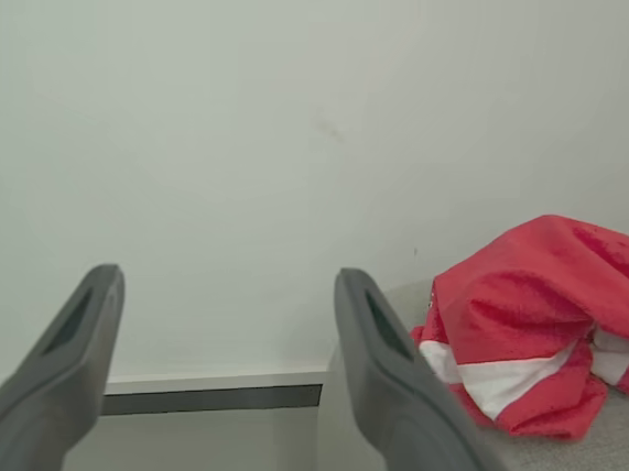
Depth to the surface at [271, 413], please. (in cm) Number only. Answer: 81.0
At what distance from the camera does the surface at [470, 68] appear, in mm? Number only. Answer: 662
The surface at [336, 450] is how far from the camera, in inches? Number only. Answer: 18.9
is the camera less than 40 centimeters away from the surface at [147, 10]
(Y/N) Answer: N
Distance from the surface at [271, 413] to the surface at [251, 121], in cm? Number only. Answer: 43.8
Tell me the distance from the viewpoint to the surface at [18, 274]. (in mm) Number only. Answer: 676
